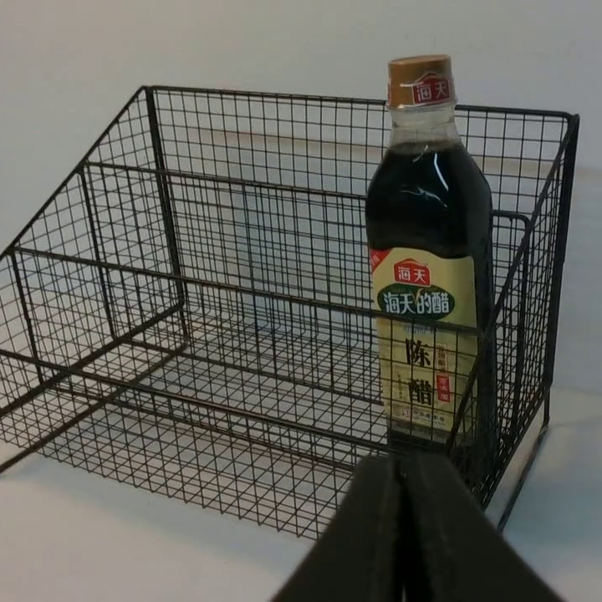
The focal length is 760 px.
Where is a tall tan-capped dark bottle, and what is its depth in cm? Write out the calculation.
Location: (427, 193)
Opposite edges: (370, 254), (491, 252)
Apparent size = √((491 − 370)² + (254 − 252)²) = 121 px
True size ≈ 6.8 cm
Distance = focal length × true size / apparent size = 760 × 6.8 / 121 = 42.7 cm
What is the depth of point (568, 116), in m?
0.509
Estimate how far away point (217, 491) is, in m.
0.559
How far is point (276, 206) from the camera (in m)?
0.693
